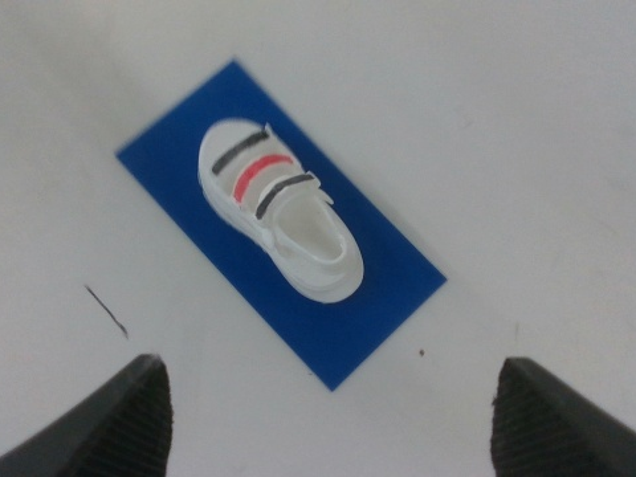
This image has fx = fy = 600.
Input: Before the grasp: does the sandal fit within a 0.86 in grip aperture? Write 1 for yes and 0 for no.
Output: 0
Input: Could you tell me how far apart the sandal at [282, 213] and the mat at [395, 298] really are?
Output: roughly 3.7 in
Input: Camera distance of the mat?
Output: Its depth is about 14.6 in.
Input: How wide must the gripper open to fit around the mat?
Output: About 3.9 in, judging by the image.
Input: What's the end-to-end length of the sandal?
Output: Roughly 5.1 in.
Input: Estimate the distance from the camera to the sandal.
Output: Close to 13.1 in.
